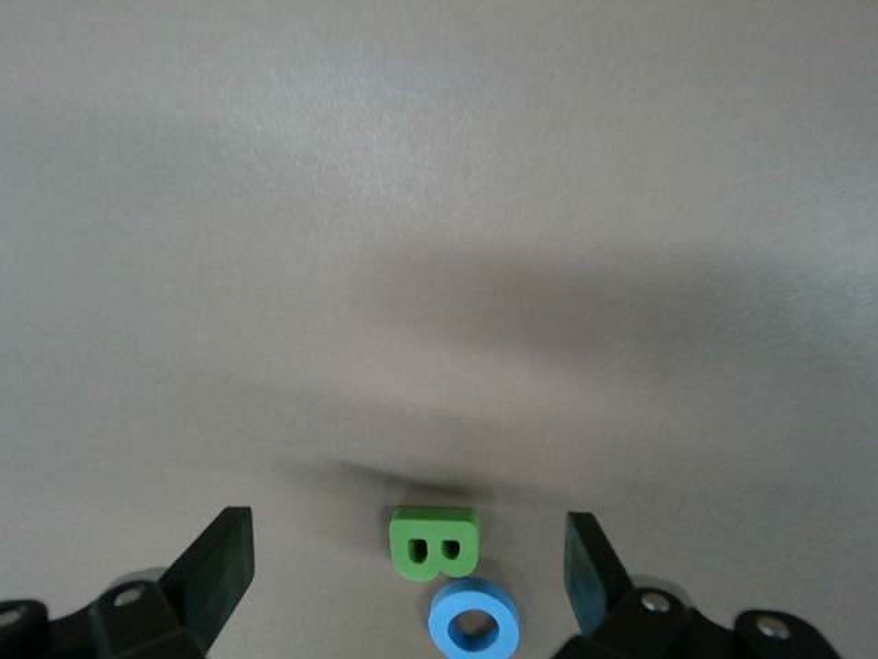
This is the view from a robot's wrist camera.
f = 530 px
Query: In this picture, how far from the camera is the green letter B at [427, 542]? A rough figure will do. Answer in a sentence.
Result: Relative to the camera, the green letter B at [427, 542] sits at a depth of 20 centimetres.
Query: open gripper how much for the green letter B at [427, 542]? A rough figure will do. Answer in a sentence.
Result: The green letter B at [427, 542] has a width of 3 centimetres.
